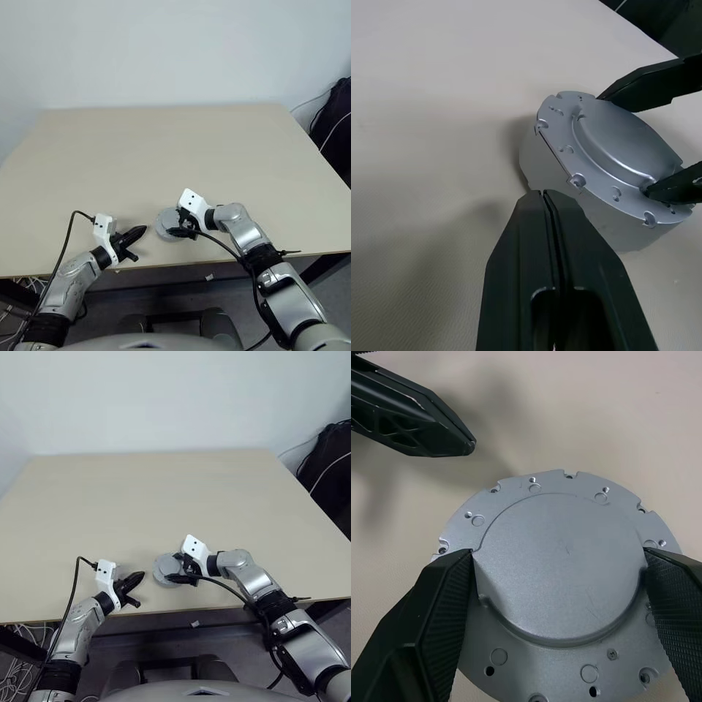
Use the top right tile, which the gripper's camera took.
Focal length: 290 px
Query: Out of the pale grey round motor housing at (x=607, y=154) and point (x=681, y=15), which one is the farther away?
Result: point (x=681, y=15)
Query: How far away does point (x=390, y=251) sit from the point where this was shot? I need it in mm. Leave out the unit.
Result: 110
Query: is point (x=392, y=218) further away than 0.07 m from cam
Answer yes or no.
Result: Yes
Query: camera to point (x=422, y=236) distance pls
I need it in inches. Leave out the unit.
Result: 4.7
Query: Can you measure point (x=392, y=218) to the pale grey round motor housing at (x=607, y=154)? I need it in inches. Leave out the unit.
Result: 3.9
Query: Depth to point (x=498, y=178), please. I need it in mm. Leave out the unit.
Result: 160
